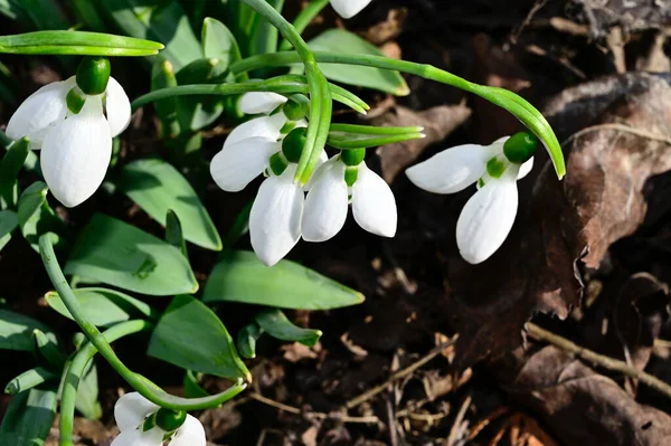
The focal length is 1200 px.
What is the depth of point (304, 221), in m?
0.282
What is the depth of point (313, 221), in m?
0.281
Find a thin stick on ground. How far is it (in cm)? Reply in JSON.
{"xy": [399, 375], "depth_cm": 38.6}
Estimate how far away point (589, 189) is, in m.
0.381
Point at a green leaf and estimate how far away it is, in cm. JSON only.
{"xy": [275, 285], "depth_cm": 34.3}
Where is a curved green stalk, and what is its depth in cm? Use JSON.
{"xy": [431, 75], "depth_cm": 28.8}
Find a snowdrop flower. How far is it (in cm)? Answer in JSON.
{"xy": [74, 129], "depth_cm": 27.3}
